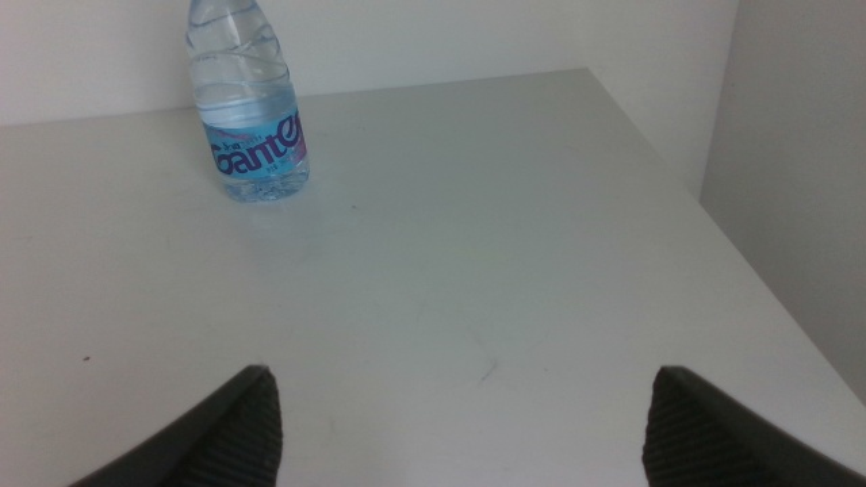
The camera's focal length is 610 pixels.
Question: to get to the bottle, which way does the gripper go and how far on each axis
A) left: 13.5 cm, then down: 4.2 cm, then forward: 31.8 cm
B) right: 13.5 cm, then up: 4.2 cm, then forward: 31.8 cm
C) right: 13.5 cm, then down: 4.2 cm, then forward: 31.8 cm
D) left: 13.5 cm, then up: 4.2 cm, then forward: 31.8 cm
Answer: D)

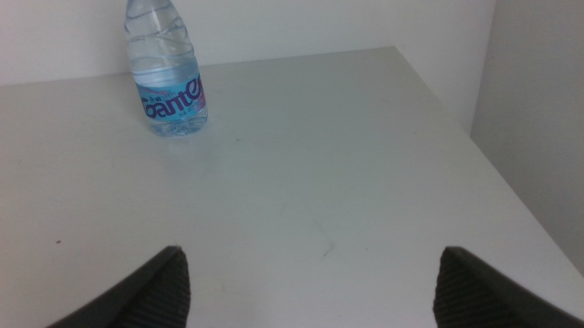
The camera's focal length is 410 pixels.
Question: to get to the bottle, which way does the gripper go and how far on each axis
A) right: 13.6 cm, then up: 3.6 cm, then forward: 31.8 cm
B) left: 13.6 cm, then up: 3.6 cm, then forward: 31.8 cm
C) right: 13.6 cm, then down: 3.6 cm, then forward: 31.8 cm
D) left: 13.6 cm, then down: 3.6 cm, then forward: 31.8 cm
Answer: B)

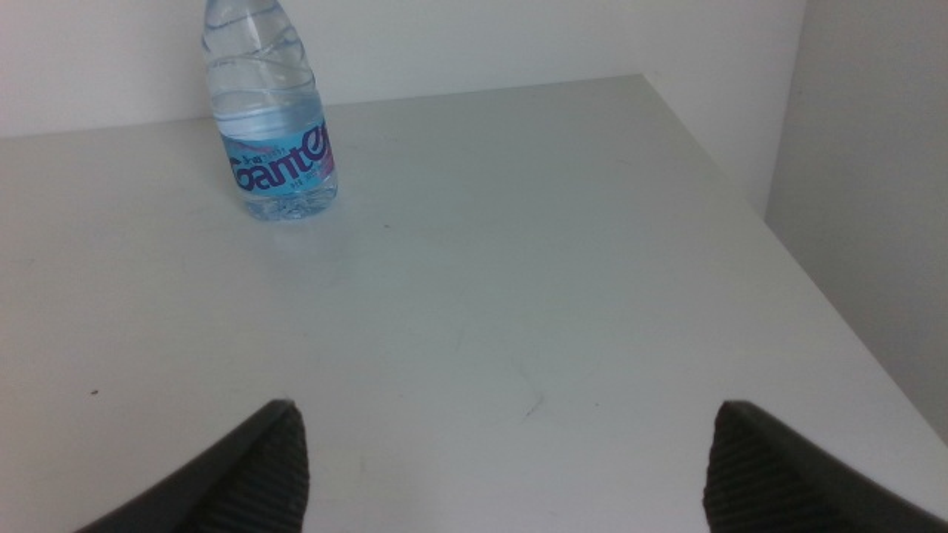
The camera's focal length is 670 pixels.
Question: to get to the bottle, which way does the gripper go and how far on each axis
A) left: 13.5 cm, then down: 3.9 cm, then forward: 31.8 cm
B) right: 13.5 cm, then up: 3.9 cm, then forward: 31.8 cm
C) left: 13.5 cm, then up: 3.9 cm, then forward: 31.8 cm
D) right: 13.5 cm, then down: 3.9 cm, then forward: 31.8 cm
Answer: C)

